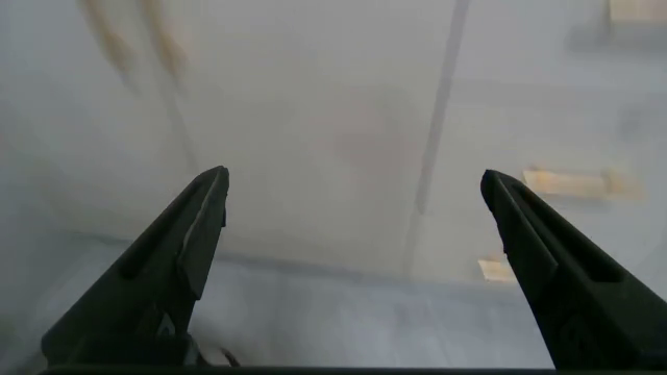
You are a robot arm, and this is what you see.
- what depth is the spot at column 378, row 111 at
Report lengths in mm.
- 441 mm
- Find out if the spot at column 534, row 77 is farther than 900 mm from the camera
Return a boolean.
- False
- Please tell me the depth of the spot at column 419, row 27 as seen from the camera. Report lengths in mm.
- 365 mm
